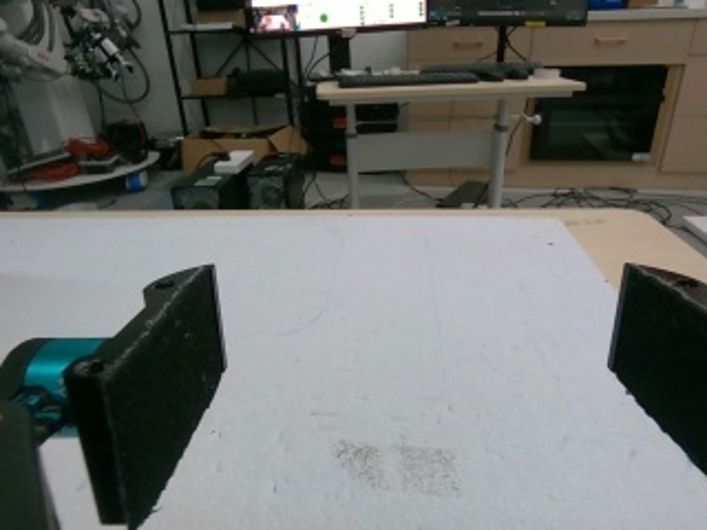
Prompt: How far does the surface at x=356, y=497 sit from the surface at x=396, y=179?
Response: about 2.63 m

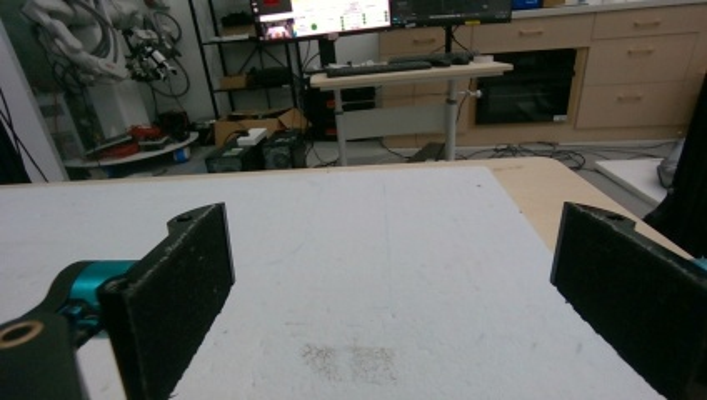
Prompt: How far does the surface at x=294, y=27 sit from the surface at x=222, y=354?
Response: about 1.63 m

